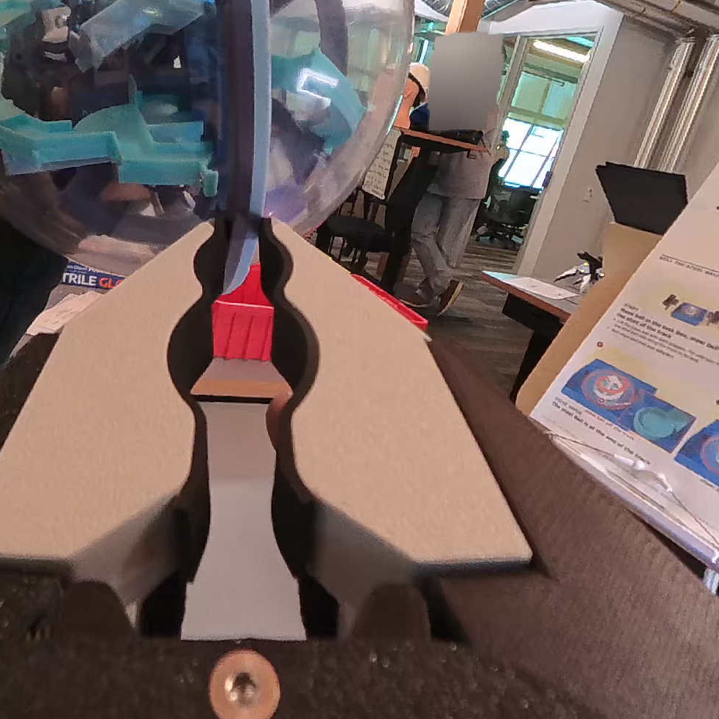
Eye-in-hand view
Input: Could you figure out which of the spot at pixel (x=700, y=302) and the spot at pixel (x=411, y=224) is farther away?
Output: the spot at pixel (x=411, y=224)
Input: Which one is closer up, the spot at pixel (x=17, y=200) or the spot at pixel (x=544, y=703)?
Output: the spot at pixel (x=544, y=703)
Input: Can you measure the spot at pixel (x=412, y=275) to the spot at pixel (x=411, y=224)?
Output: 40.3 in
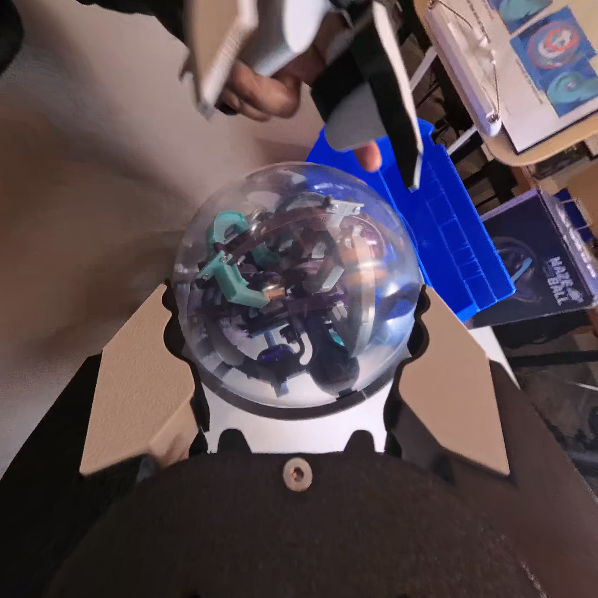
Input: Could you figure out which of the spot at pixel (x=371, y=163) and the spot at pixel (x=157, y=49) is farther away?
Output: the spot at pixel (x=157, y=49)
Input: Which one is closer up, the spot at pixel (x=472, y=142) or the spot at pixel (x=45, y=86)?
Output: the spot at pixel (x=45, y=86)
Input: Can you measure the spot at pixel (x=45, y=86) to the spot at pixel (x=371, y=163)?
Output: 10.8 in
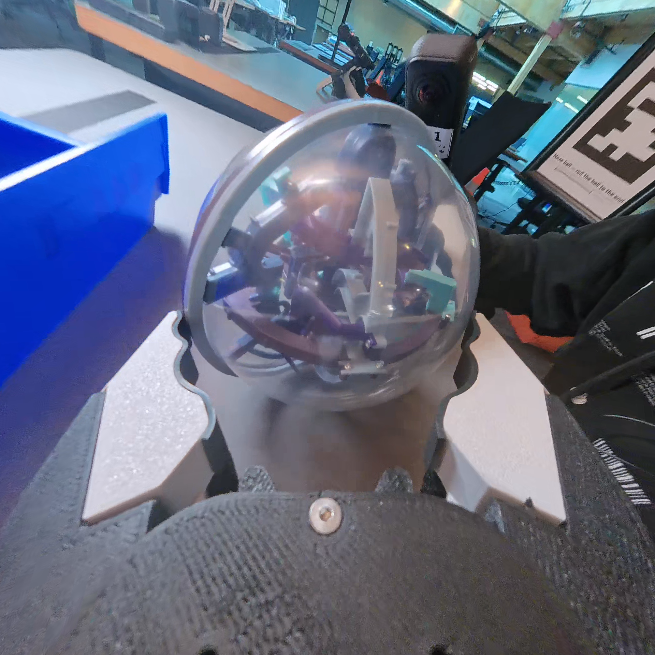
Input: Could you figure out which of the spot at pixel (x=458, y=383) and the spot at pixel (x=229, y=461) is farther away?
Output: the spot at pixel (x=229, y=461)
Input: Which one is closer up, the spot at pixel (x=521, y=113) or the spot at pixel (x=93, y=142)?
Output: the spot at pixel (x=93, y=142)
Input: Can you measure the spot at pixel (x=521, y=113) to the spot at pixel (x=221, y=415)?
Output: 49.4 in
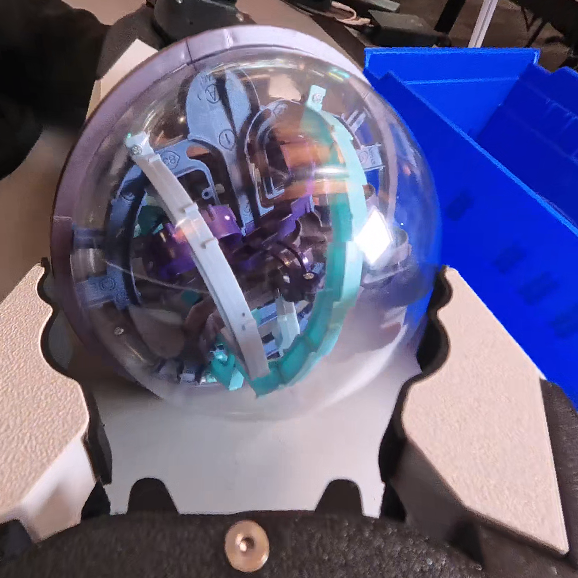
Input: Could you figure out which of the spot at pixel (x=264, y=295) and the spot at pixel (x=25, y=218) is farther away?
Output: the spot at pixel (x=25, y=218)
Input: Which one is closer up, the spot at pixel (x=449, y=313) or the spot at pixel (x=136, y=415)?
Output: the spot at pixel (x=449, y=313)
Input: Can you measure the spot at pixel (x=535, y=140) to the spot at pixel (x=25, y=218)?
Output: 18.4 in
